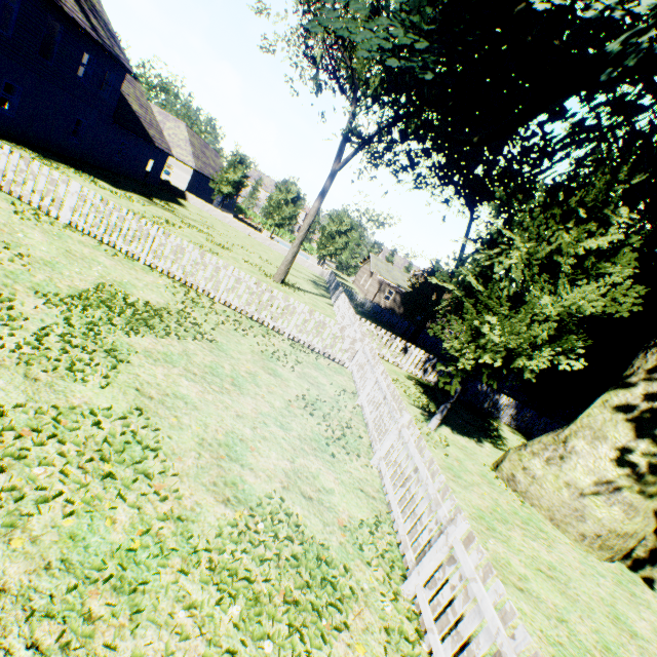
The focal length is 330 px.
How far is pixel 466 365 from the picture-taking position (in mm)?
8750

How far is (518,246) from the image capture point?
871 cm

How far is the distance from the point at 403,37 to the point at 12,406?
16918 mm

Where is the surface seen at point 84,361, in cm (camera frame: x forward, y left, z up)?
(496, 368, -50)

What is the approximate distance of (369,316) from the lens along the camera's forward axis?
1088 inches

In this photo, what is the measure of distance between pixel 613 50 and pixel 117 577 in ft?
38.4

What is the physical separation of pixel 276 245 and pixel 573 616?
3654cm

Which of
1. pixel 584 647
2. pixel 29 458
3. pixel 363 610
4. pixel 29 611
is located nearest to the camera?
pixel 29 611

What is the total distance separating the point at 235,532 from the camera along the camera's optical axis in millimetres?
3752

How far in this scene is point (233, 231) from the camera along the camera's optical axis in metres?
32.9

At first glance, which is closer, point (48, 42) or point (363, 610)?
point (363, 610)

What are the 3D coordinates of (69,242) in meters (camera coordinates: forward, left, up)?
(8.79, 6.94, 2.29)

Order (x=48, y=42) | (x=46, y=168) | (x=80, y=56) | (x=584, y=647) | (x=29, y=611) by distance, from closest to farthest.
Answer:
(x=29, y=611), (x=584, y=647), (x=46, y=168), (x=48, y=42), (x=80, y=56)

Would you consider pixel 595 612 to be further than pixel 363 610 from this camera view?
Yes

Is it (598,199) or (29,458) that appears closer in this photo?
(29,458)

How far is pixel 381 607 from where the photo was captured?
3.85 meters

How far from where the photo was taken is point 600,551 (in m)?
7.98

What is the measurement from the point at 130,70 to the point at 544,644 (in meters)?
33.2

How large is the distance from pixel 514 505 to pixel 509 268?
6170 mm

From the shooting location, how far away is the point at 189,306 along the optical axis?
913 centimetres

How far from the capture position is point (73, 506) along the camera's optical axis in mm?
3127

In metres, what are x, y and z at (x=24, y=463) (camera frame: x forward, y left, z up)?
(3.23, 2.99, -1.33)

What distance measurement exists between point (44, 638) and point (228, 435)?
2.94 meters
